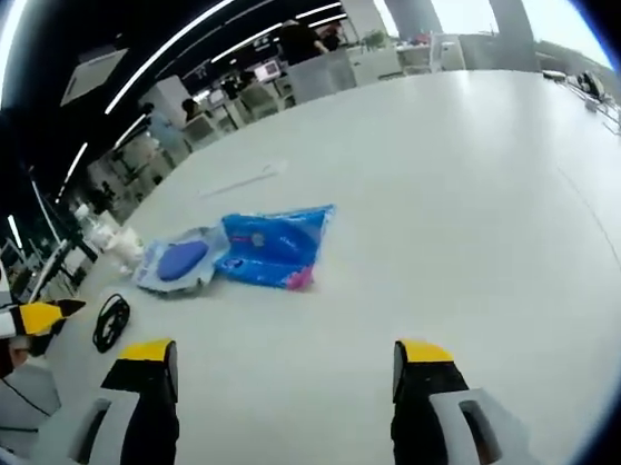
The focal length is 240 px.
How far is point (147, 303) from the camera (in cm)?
31.3
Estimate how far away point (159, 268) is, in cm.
34.2
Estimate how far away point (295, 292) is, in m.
0.21
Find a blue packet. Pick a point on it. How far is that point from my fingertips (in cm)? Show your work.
Where the fingertips would meet: at (300, 332), depth ≈ 12.8 cm
Blue packet: at (273, 253), depth ≈ 25.0 cm
Ahead = object depth - fingertip depth = 25.0 - 12.8 = 12.2 cm
Right of the fingertips ≈ -2.0 cm
Down from the fingertips ≈ -3.8 cm
Distance = √(ahead² + right² + down²) = √(12.2² + (-2.0)² + (-3.8)²) = 12.9 cm
